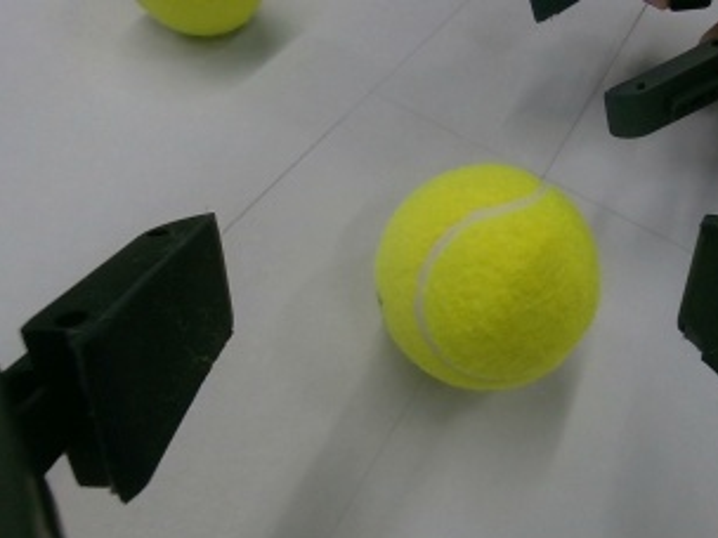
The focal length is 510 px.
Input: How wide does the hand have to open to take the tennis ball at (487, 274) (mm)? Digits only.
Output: 63
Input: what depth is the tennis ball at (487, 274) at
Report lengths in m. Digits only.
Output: 0.127
